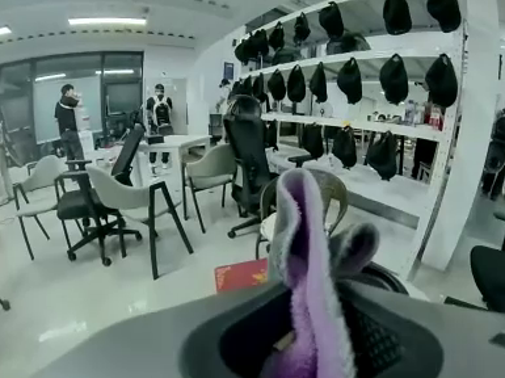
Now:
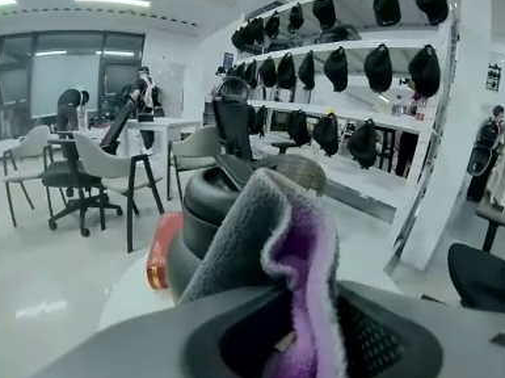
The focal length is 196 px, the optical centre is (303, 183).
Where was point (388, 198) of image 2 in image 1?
[411, 208]
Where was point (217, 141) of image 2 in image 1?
[231, 159]
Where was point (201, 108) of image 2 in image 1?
[206, 120]
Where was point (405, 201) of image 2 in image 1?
[428, 209]
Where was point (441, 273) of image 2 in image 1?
[462, 274]
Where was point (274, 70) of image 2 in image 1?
[283, 83]
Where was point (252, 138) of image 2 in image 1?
[267, 154]
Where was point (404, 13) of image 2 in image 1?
[414, 20]
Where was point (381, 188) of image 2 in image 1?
[403, 198]
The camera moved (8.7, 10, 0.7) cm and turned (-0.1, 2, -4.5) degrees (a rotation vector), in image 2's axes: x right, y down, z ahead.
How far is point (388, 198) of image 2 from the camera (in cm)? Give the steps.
In image 1: (411, 208)
Lens distortion: too large to triangulate
Depth ≈ 107.2 cm
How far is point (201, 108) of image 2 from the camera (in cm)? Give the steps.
In image 1: (206, 120)
Lens distortion: too large to triangulate
Depth ≈ 431.7 cm
